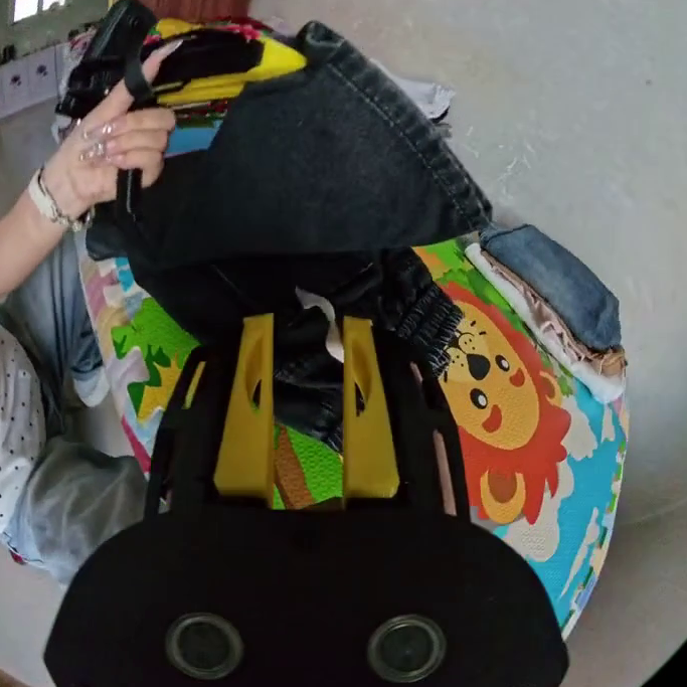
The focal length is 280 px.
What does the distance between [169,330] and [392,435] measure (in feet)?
0.92

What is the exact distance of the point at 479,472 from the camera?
29.1cm

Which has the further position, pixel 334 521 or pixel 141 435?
pixel 141 435

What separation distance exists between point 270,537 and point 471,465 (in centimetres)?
31.3

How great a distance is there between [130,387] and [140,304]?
0.11 m

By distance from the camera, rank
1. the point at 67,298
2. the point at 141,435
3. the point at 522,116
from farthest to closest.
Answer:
the point at 522,116 → the point at 67,298 → the point at 141,435

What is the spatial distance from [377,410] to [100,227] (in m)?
0.39

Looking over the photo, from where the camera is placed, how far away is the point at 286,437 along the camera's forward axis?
0.826ft

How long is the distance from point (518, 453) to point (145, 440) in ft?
1.45

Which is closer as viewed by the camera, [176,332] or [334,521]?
[334,521]

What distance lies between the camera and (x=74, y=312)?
409 millimetres

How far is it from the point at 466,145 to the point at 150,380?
969 millimetres

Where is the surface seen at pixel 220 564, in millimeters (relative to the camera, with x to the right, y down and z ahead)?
(-21, 42, 40)

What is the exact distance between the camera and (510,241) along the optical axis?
0.52m

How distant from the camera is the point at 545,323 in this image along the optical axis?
17.94 inches

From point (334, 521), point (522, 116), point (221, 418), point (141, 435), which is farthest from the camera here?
point (522, 116)

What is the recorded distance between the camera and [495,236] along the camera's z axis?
1.705 feet

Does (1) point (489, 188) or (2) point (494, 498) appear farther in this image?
(1) point (489, 188)

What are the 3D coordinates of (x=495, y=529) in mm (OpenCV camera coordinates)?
(174, 207, 255)

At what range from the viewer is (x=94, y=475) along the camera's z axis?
27.3 cm

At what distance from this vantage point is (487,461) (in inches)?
11.91

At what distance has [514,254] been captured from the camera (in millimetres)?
494

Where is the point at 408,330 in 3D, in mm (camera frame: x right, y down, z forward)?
(73, -14, 309)
